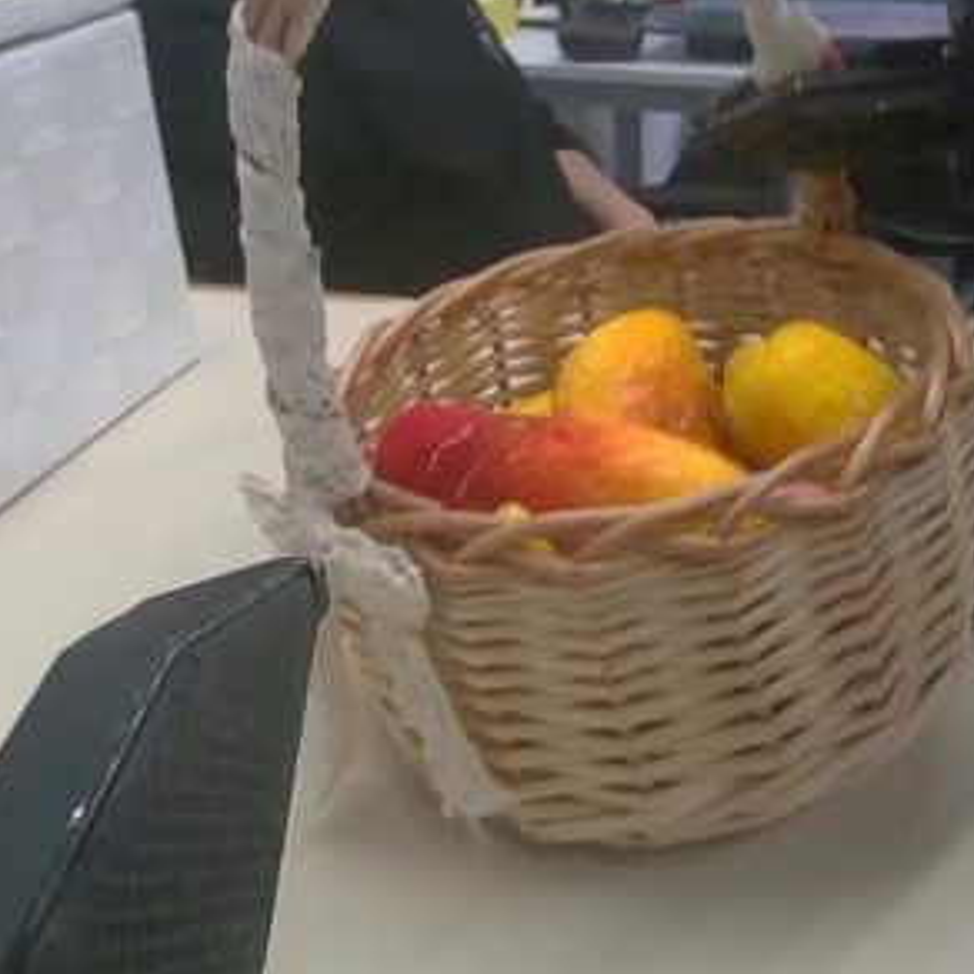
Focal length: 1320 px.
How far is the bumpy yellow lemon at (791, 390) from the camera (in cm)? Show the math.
Actual span ≈ 4.7 cm
Edge pixels: (724, 418), (875, 356)
Span in pixels = √((875 - 724)² + (418 - 356)²) = 163 px
Distance = focal length × actual span / span in pixels = 1320 × 4.7 / 163 = 38.1 cm
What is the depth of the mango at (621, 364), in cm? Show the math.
Actual span ≈ 4.4 cm
Edge pixels: (570, 354), (714, 384)
Span in pixels = √((714 - 570)² + (384 - 354)²) = 147 px
Distance = focal length × actual span / span in pixels = 1320 × 4.4 / 147 = 39.5 cm
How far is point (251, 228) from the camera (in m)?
0.26
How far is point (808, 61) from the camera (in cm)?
37.0
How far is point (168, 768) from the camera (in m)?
0.07
